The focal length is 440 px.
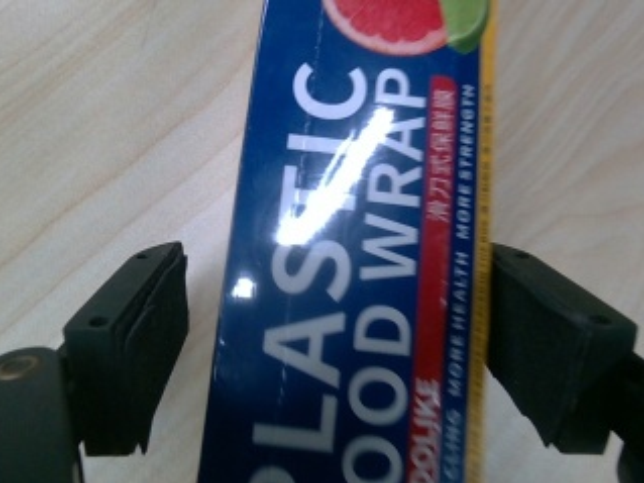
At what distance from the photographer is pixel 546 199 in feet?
0.49

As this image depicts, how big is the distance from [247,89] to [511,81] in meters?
0.09

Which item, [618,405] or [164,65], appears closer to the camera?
[618,405]

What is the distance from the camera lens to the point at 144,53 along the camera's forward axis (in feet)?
0.42

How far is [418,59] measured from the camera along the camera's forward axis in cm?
10.1

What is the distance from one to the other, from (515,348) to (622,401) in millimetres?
17

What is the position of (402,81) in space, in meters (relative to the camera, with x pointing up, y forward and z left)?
(0.036, 0.100, -0.018)

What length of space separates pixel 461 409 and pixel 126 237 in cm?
9.6

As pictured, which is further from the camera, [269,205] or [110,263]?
[110,263]

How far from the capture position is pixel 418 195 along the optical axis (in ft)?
0.31

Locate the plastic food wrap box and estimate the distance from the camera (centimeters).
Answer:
(352, 251), 9.2 centimeters

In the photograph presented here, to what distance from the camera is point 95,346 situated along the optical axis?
2.41 inches

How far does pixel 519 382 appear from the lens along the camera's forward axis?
0.269ft

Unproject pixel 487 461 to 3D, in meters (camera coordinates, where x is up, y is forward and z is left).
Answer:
(-0.065, 0.134, -0.049)

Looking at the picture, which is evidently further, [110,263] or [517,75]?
[517,75]

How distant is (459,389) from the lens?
0.294 feet

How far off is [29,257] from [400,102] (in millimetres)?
106

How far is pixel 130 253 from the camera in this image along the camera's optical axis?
12.1cm
